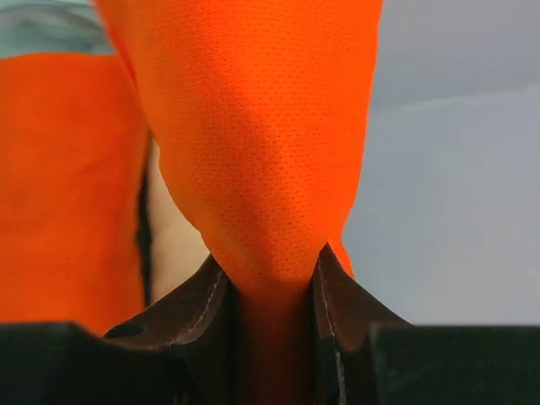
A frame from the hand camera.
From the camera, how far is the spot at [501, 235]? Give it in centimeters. 29.0
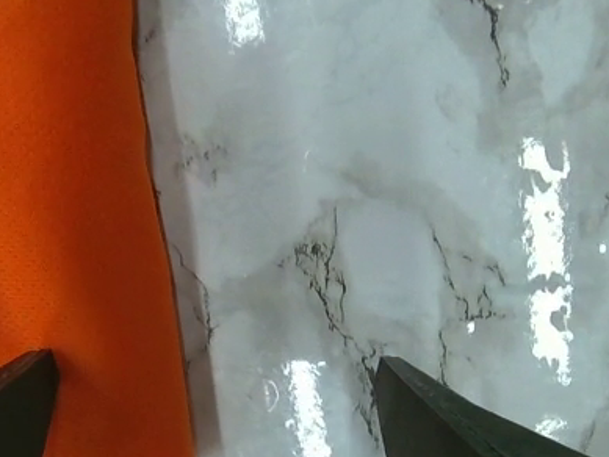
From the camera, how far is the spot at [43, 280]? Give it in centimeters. 14.5
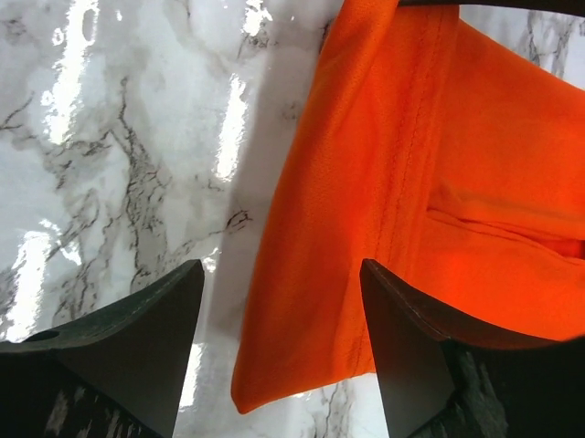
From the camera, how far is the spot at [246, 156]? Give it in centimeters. 17.7
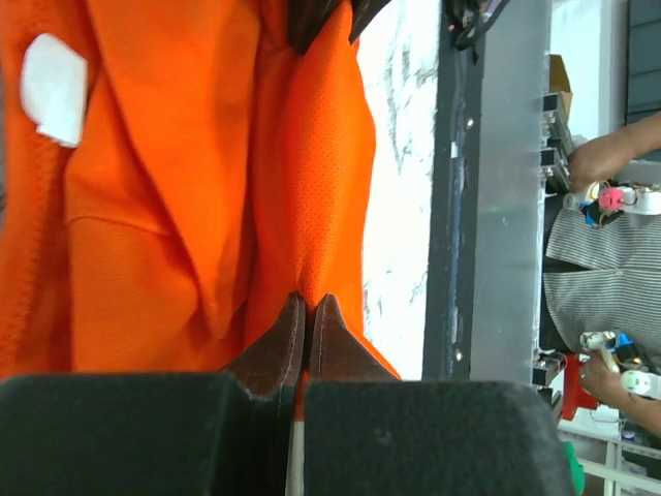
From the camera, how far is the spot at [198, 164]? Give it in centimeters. 14.0
